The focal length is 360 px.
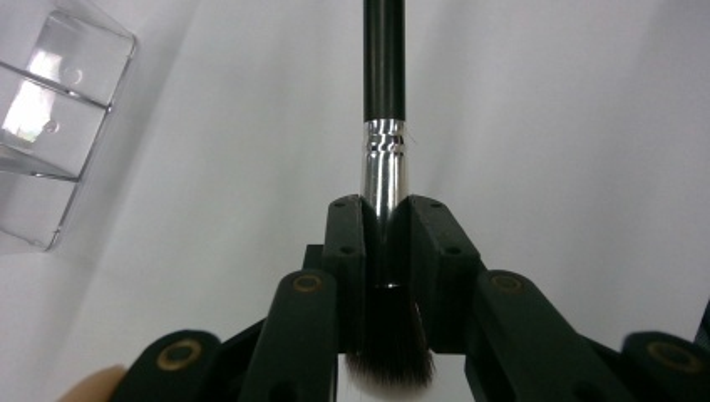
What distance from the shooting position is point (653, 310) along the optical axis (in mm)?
164

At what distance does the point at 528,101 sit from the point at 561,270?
8.2cm

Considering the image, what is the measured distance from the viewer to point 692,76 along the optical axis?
0.559 ft

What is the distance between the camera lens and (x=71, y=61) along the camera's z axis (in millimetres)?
200

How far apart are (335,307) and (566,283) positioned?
14.8 cm

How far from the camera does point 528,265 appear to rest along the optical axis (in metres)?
0.170

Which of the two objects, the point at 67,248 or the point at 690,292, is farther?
the point at 67,248

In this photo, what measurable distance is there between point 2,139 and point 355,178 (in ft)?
0.649

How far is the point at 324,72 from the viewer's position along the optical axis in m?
0.187

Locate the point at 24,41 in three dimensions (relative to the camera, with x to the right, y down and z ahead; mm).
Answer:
(-186, -90, 204)

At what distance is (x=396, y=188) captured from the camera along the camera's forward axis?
8.8 centimetres

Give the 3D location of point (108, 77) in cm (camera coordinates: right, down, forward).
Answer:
(-13.5, -6.8, 19.7)

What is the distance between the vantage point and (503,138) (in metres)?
0.176

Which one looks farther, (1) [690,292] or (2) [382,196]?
(1) [690,292]

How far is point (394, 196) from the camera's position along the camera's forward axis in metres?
0.088

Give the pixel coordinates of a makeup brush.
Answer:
(384, 158)

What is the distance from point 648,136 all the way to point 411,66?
0.385 ft

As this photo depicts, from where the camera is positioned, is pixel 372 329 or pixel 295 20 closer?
pixel 372 329
